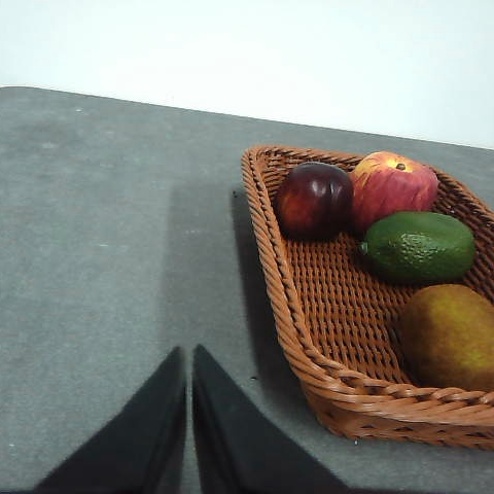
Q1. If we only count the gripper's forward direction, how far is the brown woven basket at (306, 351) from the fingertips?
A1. 7.6 cm.

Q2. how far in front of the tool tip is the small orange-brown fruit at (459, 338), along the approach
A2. 11.1 cm.

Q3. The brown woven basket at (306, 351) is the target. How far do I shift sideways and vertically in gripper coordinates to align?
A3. 5.1 cm to the right, 4.6 cm down.

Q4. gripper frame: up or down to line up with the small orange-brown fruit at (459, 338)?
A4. Down.

